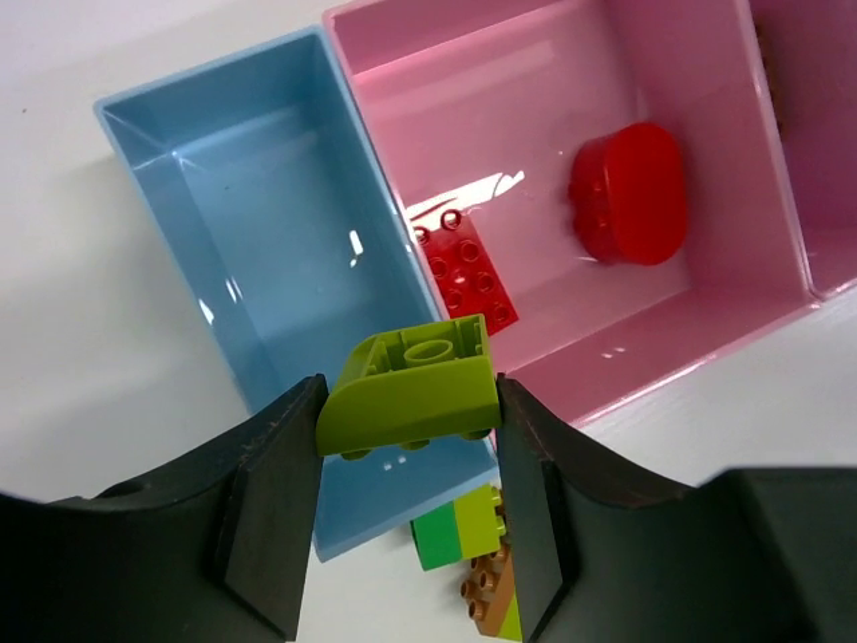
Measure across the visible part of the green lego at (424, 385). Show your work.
Real size ≈ 4.0 cm
Endpoints: (327, 402), (493, 374)
Size in the image = sqrt((493 - 327)^2 + (402 - 374)^2) = 168 px
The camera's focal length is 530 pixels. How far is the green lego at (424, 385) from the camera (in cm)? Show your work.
Depth = focal length * real size / size in the image = 530 * 4.0 / 168 = 12.6 cm
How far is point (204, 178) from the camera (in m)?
0.225
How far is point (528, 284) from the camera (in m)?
0.263
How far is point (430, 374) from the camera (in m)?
0.123
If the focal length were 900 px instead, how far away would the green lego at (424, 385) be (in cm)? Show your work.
Depth = focal length * real size / size in the image = 900 * 4.0 / 168 = 21.4 cm
